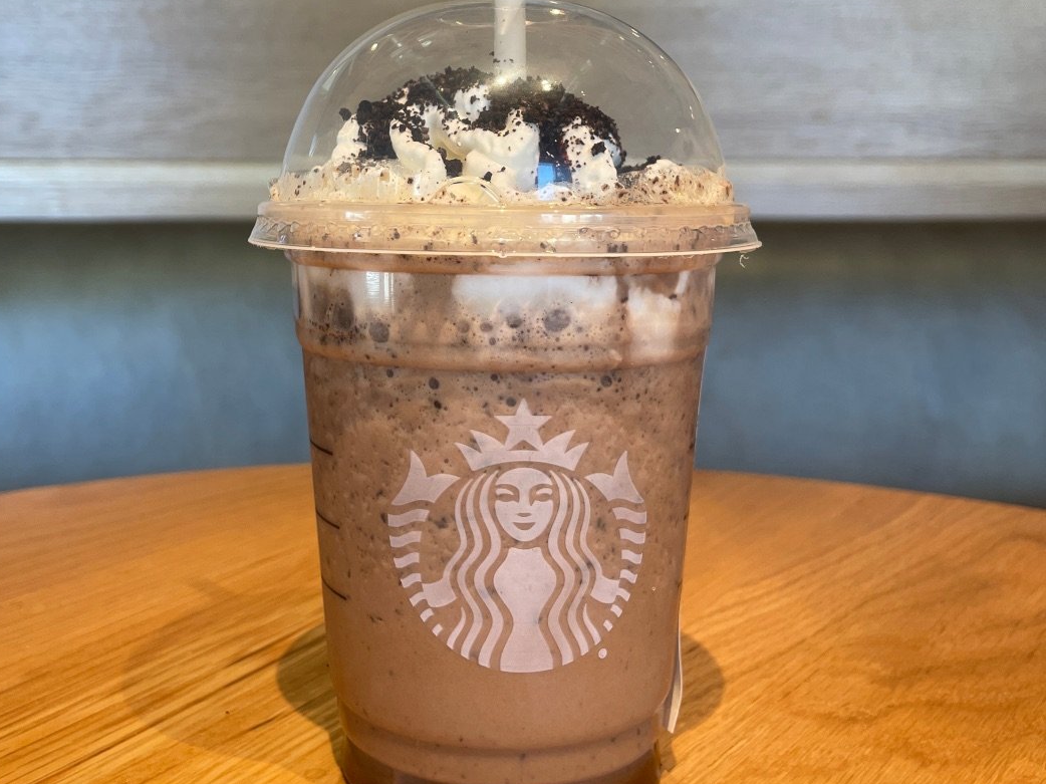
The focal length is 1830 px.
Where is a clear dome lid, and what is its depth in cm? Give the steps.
Pixel: (505, 145)
Edges: (292, 141), (719, 145)
Span in the image = sqrt((719 - 292)^2 + (145 - 141)^2) = 427 px
Real span ≈ 8.5 cm
Depth = focal length * real span / span in the image = 1830 * 8.5 / 427 = 36.4 cm
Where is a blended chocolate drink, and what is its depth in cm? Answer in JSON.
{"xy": [498, 438], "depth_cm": 34.7}
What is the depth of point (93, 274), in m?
0.86
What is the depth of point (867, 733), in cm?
39.0
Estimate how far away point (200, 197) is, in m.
0.79
